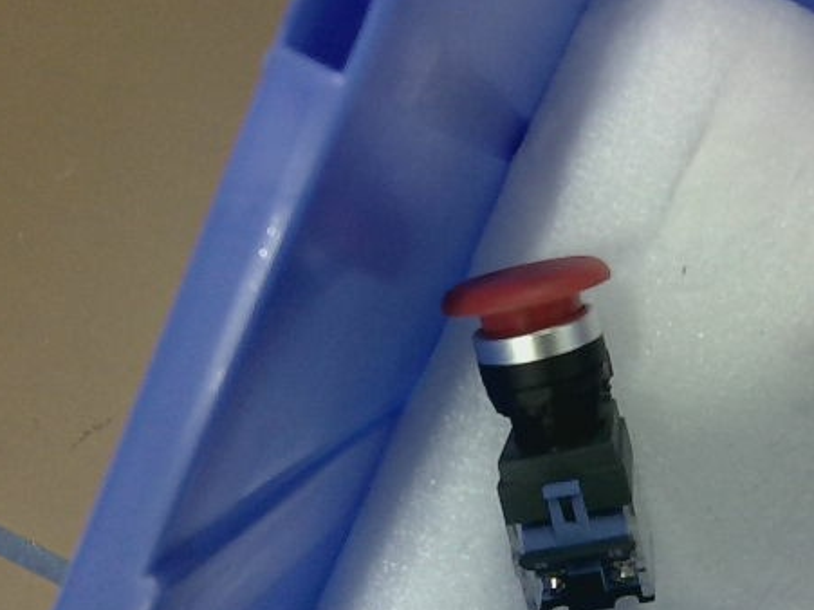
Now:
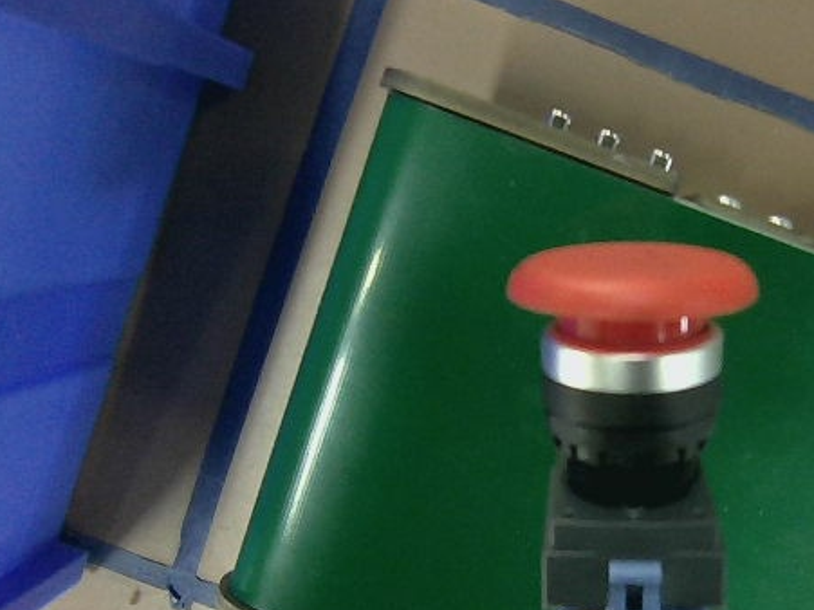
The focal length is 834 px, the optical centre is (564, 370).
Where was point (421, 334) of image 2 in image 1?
out of view
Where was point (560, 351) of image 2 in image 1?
moved
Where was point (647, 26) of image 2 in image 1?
out of view
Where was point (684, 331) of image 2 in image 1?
moved
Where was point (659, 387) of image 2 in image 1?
moved
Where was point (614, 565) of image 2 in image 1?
moved
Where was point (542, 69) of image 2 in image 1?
out of view
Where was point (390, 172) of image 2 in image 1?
out of view
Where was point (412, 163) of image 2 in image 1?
out of view
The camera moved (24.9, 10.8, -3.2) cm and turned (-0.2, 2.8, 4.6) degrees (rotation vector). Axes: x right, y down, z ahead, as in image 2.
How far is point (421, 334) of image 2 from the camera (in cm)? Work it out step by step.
In image 1: out of view, so can't triangulate
Estimated depth ≈ 22.0 cm
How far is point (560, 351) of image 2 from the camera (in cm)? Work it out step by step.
In image 1: it moved, so can't triangulate
Estimated depth ≈ 14.1 cm
